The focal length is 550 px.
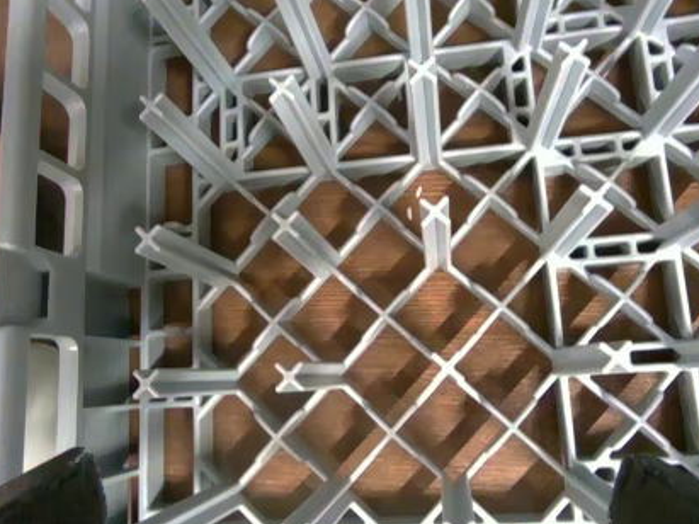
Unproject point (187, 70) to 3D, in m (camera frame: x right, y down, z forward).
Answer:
(-0.092, -0.109, 0.318)

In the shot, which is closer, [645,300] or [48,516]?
[48,516]

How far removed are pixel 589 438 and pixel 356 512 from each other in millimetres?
112

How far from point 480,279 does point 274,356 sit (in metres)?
0.110

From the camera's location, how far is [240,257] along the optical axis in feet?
0.911

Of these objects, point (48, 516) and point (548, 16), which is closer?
point (48, 516)

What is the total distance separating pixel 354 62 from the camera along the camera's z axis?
0.945 feet

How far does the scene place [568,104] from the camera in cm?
22.3

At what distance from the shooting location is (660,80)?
266 millimetres

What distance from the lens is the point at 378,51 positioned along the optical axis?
11.72 inches

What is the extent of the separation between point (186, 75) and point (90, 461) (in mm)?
268

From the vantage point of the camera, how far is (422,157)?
0.264 meters

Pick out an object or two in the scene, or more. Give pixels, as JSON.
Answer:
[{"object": "grey rack", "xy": [436, 235]}]

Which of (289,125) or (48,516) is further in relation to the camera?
(289,125)

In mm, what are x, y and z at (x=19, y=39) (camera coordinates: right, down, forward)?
(-133, -89, 226)

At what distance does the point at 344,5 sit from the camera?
0.301 m

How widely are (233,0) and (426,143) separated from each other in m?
0.149

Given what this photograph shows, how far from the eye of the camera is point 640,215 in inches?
9.91
